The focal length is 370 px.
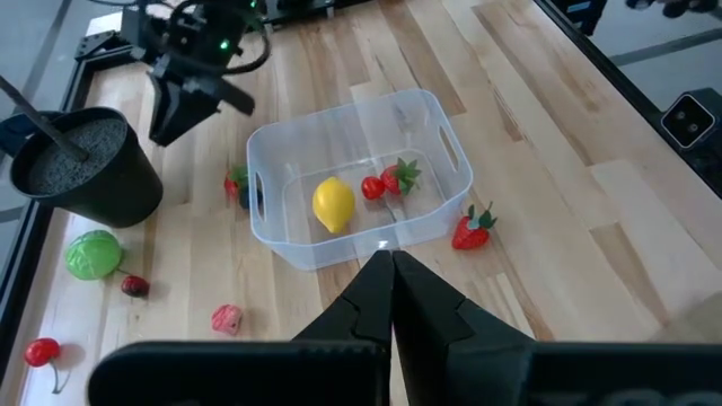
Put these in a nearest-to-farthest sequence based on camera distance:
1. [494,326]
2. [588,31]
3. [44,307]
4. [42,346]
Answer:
[494,326] → [42,346] → [44,307] → [588,31]

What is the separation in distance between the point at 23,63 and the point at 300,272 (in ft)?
9.78

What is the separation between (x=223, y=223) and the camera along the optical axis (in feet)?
1.34

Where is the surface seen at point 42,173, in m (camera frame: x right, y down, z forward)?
(-0.327, -0.034, 0.367)

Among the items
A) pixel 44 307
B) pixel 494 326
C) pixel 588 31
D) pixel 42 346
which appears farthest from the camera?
pixel 588 31

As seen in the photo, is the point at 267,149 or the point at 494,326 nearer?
the point at 494,326

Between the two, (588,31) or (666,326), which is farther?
(588,31)

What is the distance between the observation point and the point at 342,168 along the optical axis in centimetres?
42.7

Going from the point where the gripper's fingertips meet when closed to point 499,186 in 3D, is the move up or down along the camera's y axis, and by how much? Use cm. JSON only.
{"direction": "up", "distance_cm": 4.0}

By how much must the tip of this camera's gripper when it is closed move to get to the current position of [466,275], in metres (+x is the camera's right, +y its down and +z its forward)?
(0.086, 0.045, 0.232)

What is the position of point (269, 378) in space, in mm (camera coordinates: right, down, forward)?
(-9, 17, 35)

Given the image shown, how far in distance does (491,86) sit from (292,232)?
0.31 metres

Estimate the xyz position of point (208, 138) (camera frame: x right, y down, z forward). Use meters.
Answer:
(-0.207, -0.091, 0.485)

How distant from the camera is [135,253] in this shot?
15.82 inches

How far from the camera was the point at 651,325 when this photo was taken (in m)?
0.30

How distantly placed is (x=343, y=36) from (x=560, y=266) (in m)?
0.45

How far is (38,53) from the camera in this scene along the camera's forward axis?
231.0 cm

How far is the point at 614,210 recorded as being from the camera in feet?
1.17

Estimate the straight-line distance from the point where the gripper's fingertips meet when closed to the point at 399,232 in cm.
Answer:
23.3

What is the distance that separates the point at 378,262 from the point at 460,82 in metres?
0.44

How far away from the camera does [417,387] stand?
0.08 meters

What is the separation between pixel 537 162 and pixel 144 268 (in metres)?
0.44

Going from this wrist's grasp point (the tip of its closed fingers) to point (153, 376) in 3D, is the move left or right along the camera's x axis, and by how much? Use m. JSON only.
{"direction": "left", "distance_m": 0.030}

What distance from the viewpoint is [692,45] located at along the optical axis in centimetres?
164.8

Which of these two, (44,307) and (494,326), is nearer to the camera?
(494,326)

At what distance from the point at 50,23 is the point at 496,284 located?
3440mm

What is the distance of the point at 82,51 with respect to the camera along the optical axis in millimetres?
606
